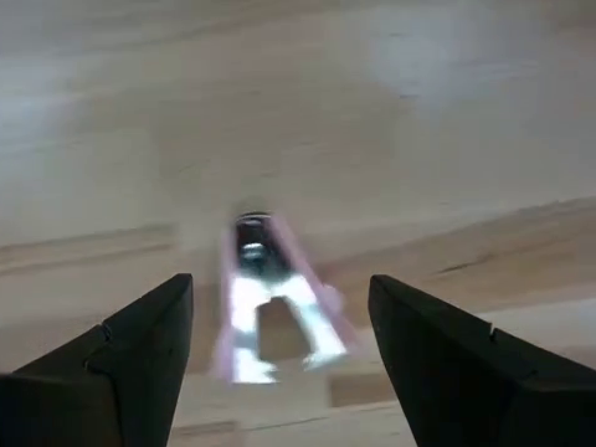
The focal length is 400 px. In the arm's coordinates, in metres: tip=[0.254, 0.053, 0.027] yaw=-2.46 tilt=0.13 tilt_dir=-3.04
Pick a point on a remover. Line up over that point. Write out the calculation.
Remover: pixel (266, 298)
Going straight down, the gripper lands at: (265, 252)
Offset right in the picture ≈ 0.000 m
Offset up in the picture ≈ -0.018 m
Picture right, in the arm's axes = (cos(yaw), sin(yaw)) = (cos(-2.46), sin(-2.46)) = (-0.777, -0.630)
Picture up, in the arm's axes = (-sin(yaw), cos(yaw)) = (0.630, -0.777)
Move = offset right × picture right + offset up × picture up = 0.000 × (-0.777, -0.630) + (-0.018) × (0.630, -0.777) = (-0.011, 0.014) m
Target = tip + move = (0.254, 0.053) + (-0.011, 0.014) = (0.243, 0.067) m
Length of the move = √((-0.011)² + 0.014²) = 0.018 m
Lined up before moving (within 0.02 m)? 0.018 < 0.02, so yes
